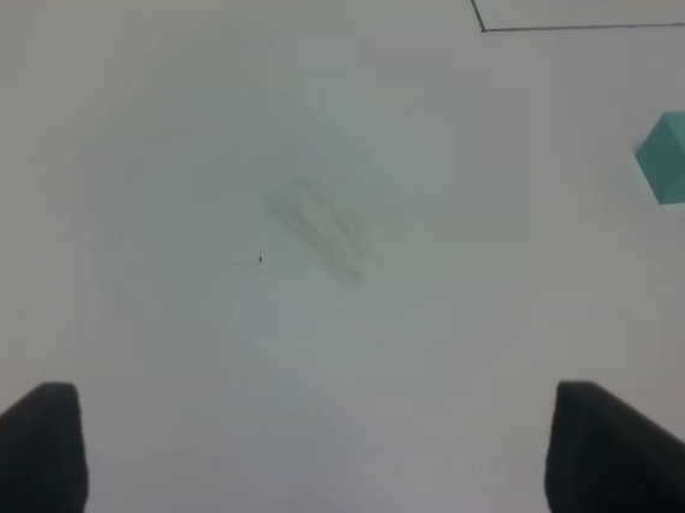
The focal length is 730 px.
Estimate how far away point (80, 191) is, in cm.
42.4
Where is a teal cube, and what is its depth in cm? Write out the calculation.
Pixel: (668, 157)
Edges: (660, 117), (660, 203)
Apparent span = 203 − 117 = 86 px
True span ≈ 5.1 cm
Depth = focal length × true span / apparent span = 730 × 5.1 / 86 = 43.3 cm
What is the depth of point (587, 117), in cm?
47.8
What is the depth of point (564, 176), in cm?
44.9
